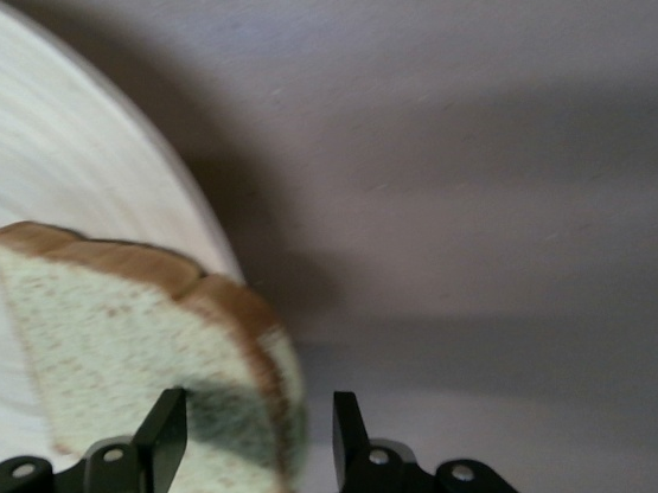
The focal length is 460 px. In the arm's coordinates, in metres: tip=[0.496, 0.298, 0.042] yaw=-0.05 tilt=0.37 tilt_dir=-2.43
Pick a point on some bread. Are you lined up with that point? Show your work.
Bread: at (134, 341)
Spot straight below the gripper: (262, 415)
Error right in the image ≈ -0.043 m
Error up in the image ≈ 0.028 m
Image right, in the arm's axes = (cos(yaw), sin(yaw)) = (cos(-0.05), sin(-0.05)) = (0.999, -0.050)
Image up, in the arm's axes = (-sin(yaw), cos(yaw)) = (0.050, 0.999)
Move = error right × image right + error up × image up = -0.043 × (0.999, -0.050) + 0.028 × (0.050, 0.999) = (-0.042, 0.030) m
New position = tip + move = (0.496, 0.298) + (-0.042, 0.030) = (0.454, 0.328) m
Distance to move = √((-0.042)² + 0.030²) = 0.052 m
Lined up (within 0.02 m)? 0.052 ≥ 0.02, so no
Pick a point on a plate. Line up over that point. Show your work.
Plate: at (18, 139)
Spot straight below the gripper: (262, 415)
Error right in the image ≈ -0.104 m
Error up in the image ≈ 0.092 m
Image right, in the arm's axes = (cos(yaw), sin(yaw)) = (cos(-0.05), sin(-0.05)) = (0.999, -0.050)
Image up, in the arm's axes = (-sin(yaw), cos(yaw)) = (0.050, 0.999)
Move = error right × image right + error up × image up = -0.104 × (0.999, -0.050) + 0.092 × (0.050, 0.999) = (-0.099, 0.097) m
New position = tip + move = (0.496, 0.298) + (-0.099, 0.097) = (0.397, 0.395) m
Distance to move = √((-0.099)² + 0.097²) = 0.139 m
Lined up before moving (within 0.02 m)? 0.139 ≥ 0.02, so no
